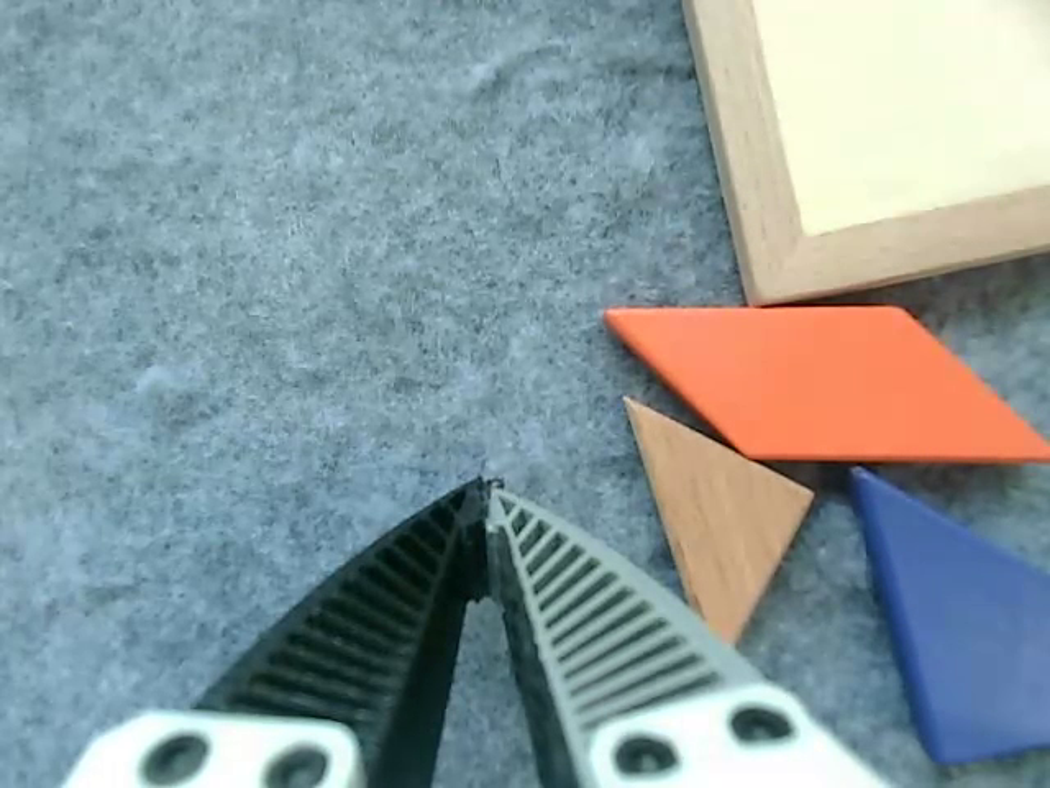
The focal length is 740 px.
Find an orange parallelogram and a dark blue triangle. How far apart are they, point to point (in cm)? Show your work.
Orange parallelogram: pixel (821, 383), depth ≈ 12.0 cm
Dark blue triangle: pixel (968, 631), depth ≈ 11.4 cm
Offset across the image ≈ 4.3 cm
Depth offset = 12.0 - 11.4 = 0.6 cm
Distance = √(offset across the image² + depth offset²) = √(4.3² + 0.6²) = 4.3 cm
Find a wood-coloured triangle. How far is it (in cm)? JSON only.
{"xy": [717, 514], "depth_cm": 12.0}
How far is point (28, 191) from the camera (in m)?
0.15
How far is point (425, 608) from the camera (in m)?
0.10
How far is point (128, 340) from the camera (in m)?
0.14
